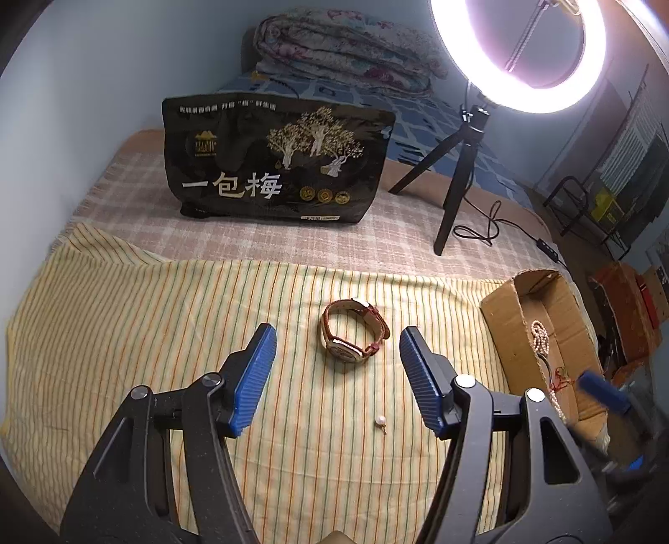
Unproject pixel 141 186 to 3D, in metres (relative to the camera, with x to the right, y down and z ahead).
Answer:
(-0.278, -0.111, 0.282)

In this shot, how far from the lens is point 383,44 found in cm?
66.2

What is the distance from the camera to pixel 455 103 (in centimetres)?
125.7

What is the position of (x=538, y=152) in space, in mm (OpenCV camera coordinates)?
(1576, -867, 1395)

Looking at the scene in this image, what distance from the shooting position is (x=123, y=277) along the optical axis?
0.660 feet

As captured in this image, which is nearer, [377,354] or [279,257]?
[377,354]

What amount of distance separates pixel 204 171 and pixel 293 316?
0.576 feet

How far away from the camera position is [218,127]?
0.676 ft

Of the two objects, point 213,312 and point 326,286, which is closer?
point 213,312

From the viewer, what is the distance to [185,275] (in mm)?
223

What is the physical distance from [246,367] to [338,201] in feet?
0.77

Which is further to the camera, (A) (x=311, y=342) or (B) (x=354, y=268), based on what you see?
(B) (x=354, y=268)

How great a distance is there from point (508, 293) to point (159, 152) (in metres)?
0.55

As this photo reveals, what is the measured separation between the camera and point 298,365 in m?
0.21

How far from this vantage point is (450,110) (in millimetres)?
1049

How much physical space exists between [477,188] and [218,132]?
1.723 feet

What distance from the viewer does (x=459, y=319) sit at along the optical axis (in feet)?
0.90
